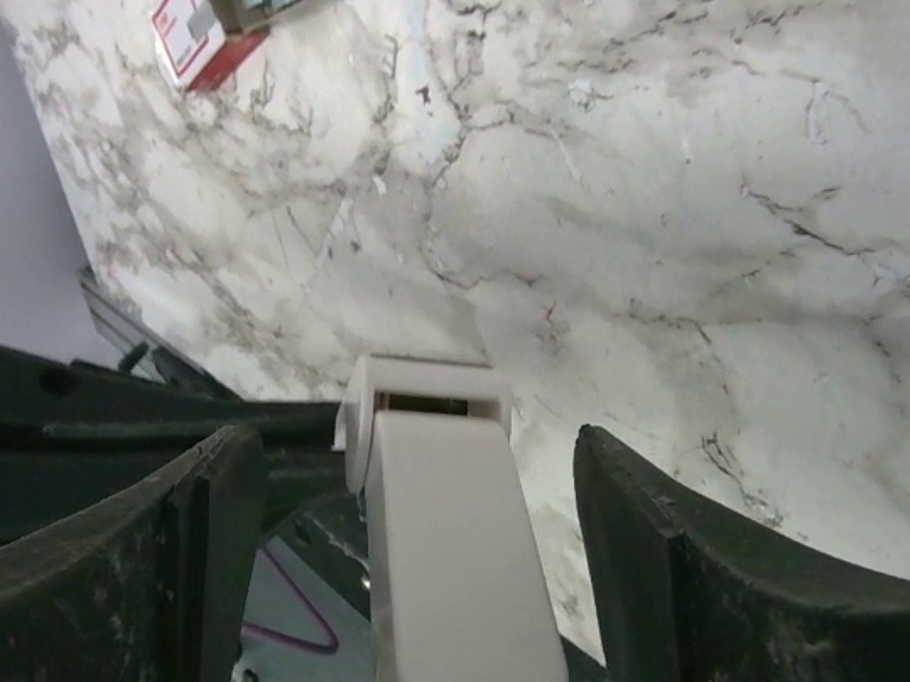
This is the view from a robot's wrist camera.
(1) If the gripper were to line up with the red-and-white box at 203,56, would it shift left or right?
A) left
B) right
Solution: A) left
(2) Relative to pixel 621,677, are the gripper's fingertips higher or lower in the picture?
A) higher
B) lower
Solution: A) higher
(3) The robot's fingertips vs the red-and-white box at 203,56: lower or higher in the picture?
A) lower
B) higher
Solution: A) lower
